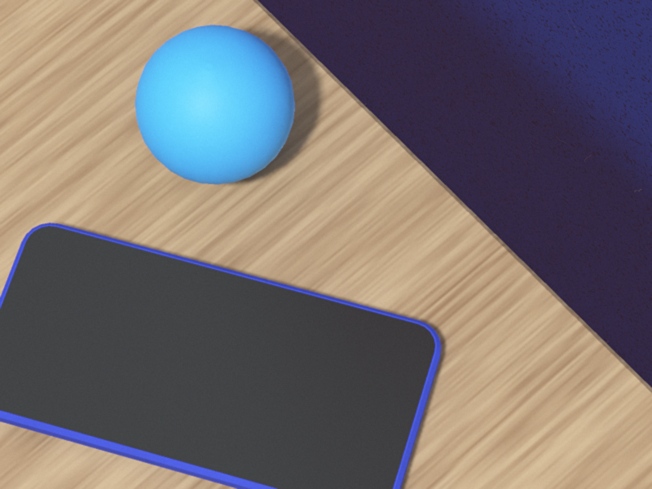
Next, the distance between the ball at (214, 104) and the spot at pixel (496, 288). Round it.
12cm
Guess how far the ball at (214, 104) is from the lens. Round it.
80cm
Guess how far the spot at pixel (496, 288) is from the lens. Round it.
82cm
How far away does the spot at pixel (305, 211) sit from the point where this was shot? Round it.
84cm
